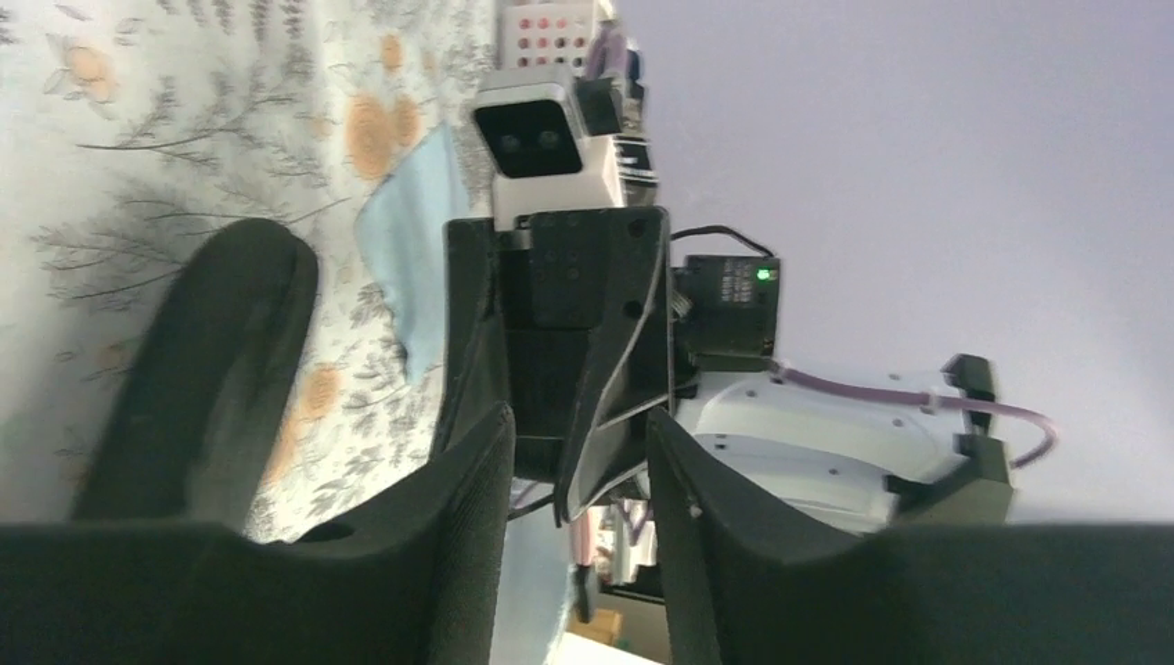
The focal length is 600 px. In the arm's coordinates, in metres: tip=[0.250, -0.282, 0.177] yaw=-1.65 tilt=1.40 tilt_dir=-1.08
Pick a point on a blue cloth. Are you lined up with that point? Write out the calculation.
Blue cloth: pixel (421, 197)
Going straight down, the gripper lands at: (48, 362)
Offset right in the image ≈ 0.239 m
Offset up in the image ≈ 0.030 m
Image right, in the arm's axes = (cos(yaw), sin(yaw)) = (cos(-1.65), sin(-1.65)) = (-0.079, -0.997)
Image up, in the arm's axes = (-sin(yaw), cos(yaw)) = (0.997, -0.079)
Move = offset right × image right + offset up × image up = 0.239 × (-0.079, -0.997) + 0.030 × (0.997, -0.079) = (0.011, -0.241) m
Goal = tip + move = (0.250, -0.282) + (0.011, -0.241) = (0.261, -0.523) m
Distance to move = √(0.011² + (-0.241)²) = 0.241 m
Lined up (within 0.02 m)? 0.241 ≥ 0.02, so no
